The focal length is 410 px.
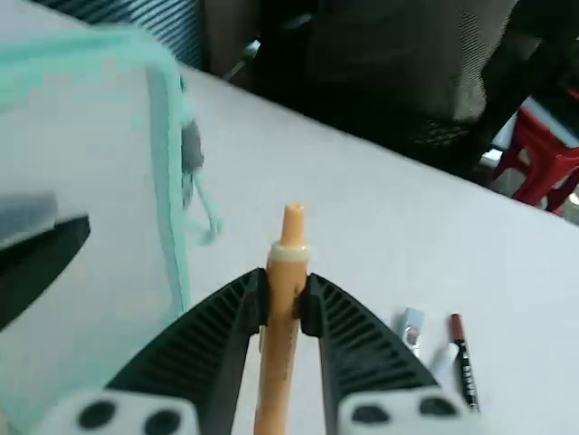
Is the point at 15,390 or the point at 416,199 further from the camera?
the point at 416,199

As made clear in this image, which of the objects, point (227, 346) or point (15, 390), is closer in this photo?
point (227, 346)

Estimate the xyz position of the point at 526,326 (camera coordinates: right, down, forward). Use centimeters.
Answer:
(21.5, 10.3, 38.7)

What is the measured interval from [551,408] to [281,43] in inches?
24.78

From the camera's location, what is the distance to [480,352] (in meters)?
0.362

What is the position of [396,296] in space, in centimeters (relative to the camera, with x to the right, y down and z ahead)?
(9.2, 7.4, 38.3)

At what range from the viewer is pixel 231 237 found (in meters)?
0.393

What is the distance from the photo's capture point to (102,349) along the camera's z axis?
0.326 metres

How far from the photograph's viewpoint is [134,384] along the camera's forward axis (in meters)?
0.083

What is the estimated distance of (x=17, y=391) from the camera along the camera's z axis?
29.8cm

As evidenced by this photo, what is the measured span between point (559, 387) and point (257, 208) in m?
0.318

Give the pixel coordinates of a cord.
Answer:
[208,207]

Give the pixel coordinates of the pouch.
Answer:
[81,172]

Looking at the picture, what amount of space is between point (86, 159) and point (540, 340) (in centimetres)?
47.5

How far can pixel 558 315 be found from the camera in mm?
401

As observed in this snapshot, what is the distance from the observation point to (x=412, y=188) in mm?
474

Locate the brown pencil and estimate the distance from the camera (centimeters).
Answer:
[461, 358], 35.1 centimeters

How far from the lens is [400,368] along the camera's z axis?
0.297ft

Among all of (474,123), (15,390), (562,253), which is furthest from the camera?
(474,123)

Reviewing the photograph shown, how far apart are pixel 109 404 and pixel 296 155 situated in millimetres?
418

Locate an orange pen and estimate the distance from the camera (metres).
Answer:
[288, 263], 0.133 metres
